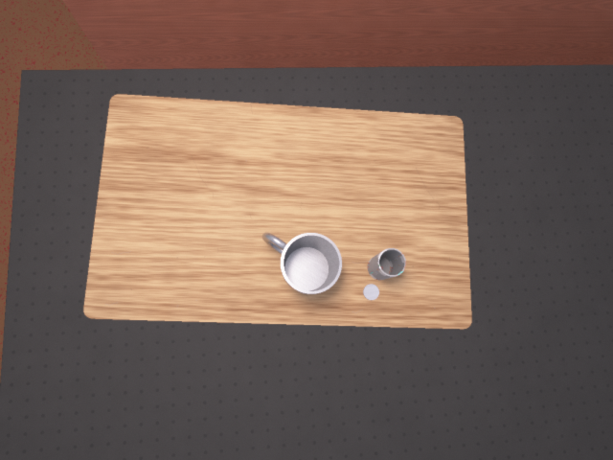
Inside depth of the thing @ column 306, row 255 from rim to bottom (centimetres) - 7 cm
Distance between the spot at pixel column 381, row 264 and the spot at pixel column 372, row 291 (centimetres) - 4 cm
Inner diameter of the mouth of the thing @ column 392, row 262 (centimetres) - 3 cm
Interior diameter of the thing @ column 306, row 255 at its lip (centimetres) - 7 cm
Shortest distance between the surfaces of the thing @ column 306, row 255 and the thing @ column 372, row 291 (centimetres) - 5 cm
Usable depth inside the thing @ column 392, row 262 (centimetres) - 6 cm
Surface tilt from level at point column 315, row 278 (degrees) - 0 degrees
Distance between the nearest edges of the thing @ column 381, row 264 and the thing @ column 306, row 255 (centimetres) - 5 cm
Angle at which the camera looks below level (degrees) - 78 degrees
